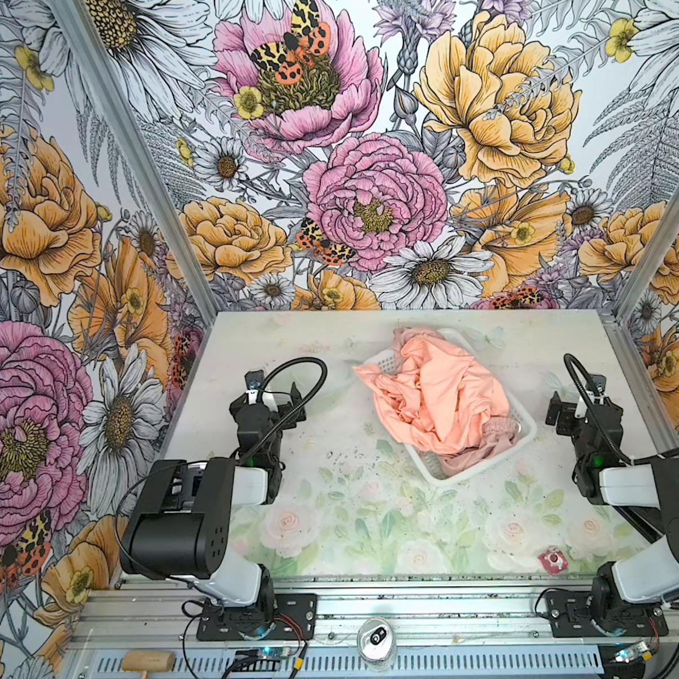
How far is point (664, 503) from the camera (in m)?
0.512
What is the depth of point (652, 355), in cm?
114.4
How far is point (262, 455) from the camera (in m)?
0.734
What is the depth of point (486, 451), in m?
0.832
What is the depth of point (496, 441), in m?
0.822
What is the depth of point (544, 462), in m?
0.958
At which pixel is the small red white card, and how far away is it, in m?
(553, 561), 0.764 m
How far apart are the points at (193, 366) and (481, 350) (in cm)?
78.0
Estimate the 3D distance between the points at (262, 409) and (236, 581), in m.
0.267
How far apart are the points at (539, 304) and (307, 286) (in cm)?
67.6
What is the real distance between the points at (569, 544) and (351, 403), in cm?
56.1
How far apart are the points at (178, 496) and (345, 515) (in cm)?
41.0
